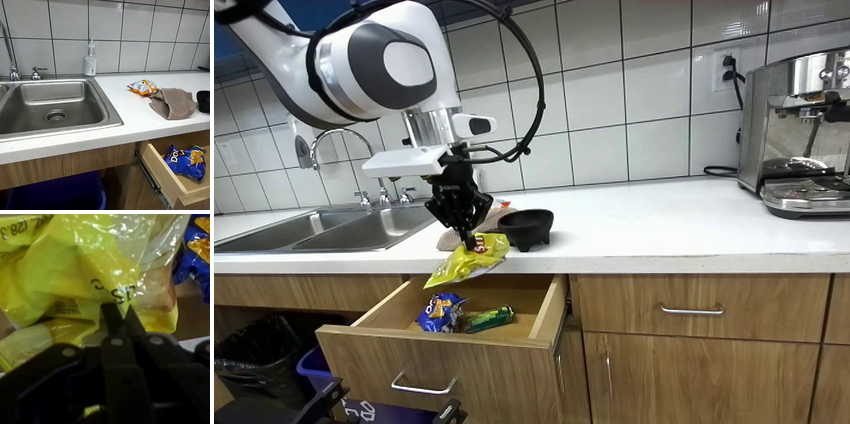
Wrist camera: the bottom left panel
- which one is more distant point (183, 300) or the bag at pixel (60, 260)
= point (183, 300)
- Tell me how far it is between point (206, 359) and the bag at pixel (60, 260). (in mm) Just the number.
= 68
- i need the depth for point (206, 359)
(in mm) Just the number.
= 124
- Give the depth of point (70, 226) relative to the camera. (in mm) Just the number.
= 139
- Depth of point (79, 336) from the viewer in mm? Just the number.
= 170
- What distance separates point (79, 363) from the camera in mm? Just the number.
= 122
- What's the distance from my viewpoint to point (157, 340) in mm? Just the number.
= 135
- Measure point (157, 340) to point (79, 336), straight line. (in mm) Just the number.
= 48
